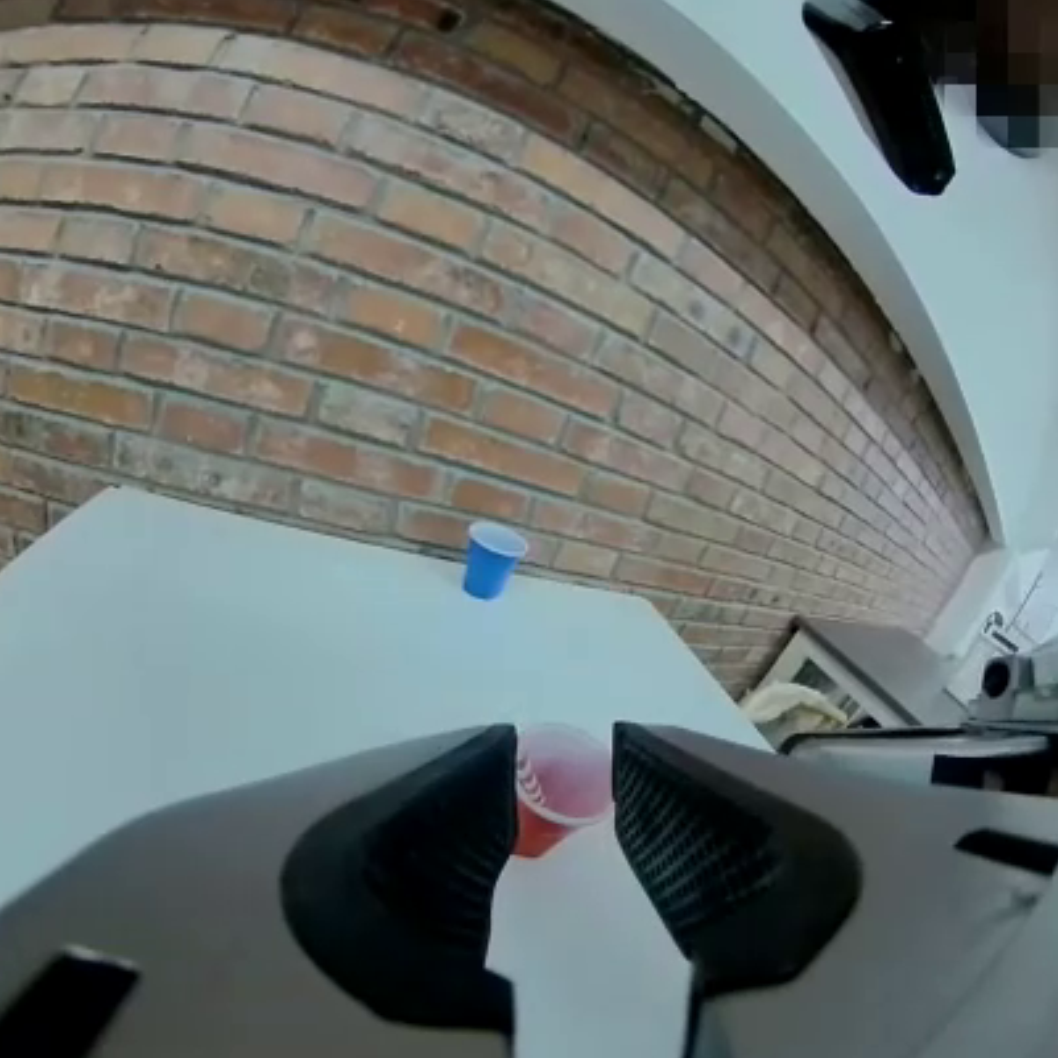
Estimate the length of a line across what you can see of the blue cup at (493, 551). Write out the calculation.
Physical size ≈ 9.9 cm
Edges: (478, 598), (502, 525)
Size in pixels = √((502 - 478)² + (598 - 525)²) = 77 px
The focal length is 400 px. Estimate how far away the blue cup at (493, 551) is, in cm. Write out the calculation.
Depth = focal length · physical size / size in pixels = 400 · 9.9 / 77 = 51.4 cm
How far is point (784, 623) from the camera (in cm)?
104.8
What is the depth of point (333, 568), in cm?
43.2
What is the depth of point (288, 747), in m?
0.227
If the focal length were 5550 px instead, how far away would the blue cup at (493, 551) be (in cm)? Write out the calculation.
Depth = focal length · physical size / size in pixels = 5550 · 9.9 / 77 = 713.6 cm
